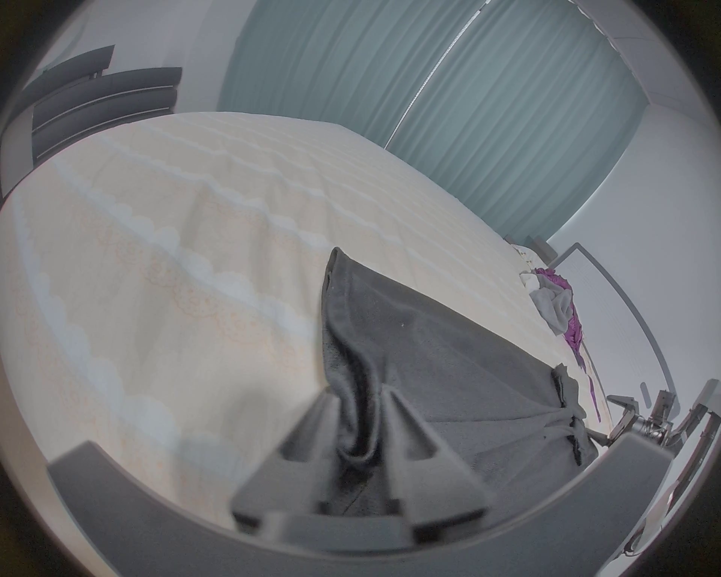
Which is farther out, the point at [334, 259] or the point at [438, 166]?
The point at [438, 166]
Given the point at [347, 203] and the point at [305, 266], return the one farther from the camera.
The point at [347, 203]
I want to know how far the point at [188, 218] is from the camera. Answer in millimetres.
104 mm
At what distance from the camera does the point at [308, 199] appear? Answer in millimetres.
194 mm
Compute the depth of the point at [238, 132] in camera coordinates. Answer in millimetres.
244 mm
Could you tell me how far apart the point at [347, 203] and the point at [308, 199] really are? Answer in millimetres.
57 mm
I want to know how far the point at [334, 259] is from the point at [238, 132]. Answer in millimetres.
325 mm
